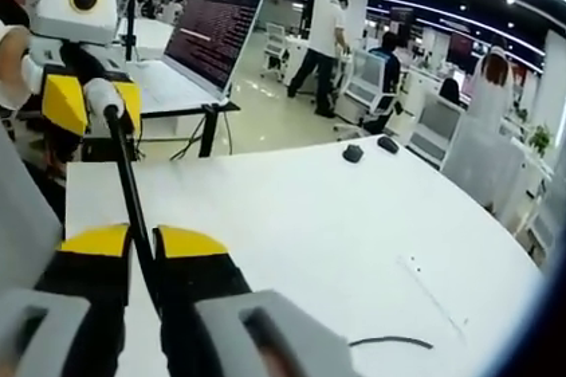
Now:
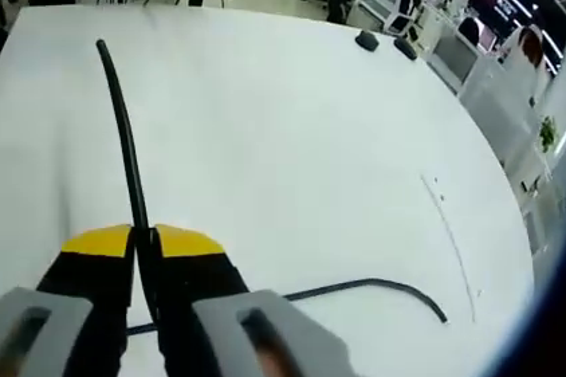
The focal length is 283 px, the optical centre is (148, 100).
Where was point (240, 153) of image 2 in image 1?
[261, 280]
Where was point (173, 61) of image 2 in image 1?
[205, 215]
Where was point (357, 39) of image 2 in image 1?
[344, 154]
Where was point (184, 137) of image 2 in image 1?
hidden
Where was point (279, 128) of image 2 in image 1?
[286, 256]
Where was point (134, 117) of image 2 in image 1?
hidden
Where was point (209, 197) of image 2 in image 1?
hidden
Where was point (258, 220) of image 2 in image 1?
hidden
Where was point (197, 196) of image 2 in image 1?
hidden
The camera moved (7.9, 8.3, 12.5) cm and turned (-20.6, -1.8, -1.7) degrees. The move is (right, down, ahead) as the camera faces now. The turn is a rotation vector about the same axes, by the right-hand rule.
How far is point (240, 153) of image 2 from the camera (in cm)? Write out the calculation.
Match in image 1: (261, 280)
Lens distortion: too large to triangulate
Estimated depth ≈ 26.7 cm
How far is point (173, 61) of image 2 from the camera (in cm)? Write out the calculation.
Match in image 1: (205, 215)
Lens distortion: too large to triangulate
Estimated depth ≈ 37.7 cm
